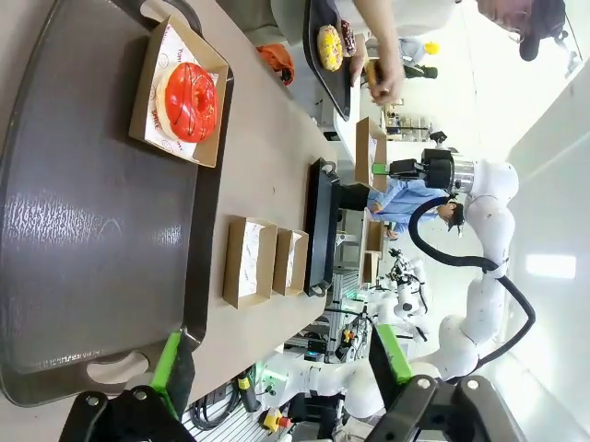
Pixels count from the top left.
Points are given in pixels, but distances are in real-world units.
Can you estimate how far pixel (x=524, y=209) is from pixel (x=53, y=68)? A rough figure will do.
=> approximately 4355 millimeters
How much more remote from the camera is pixel (x=152, y=123) than pixel (x=157, y=401)? A rough figure will do.
=> approximately 232 millimeters
Camera distance of pixel (x=53, y=68)? A rough figure will do.
=> approximately 206 millimeters
Report the depth value at pixel (x=524, y=209). A rough figure will do.
=> approximately 3334 millimeters
From the camera's point of view, which is nearer: pixel (x=433, y=54) or pixel (x=67, y=261)?
=> pixel (x=67, y=261)
Quick one: depth of pixel (x=90, y=382)? A rough figure will do.
=> approximately 247 millimeters
What is the Euclidean distance between pixel (x=433, y=54) and pixel (x=67, y=261)? A rough figure will do.
=> approximately 5626 millimeters
how far away is pixel (x=90, y=382) from pixel (x=157, y=401)
A rough figure will do.
=> approximately 233 millimeters
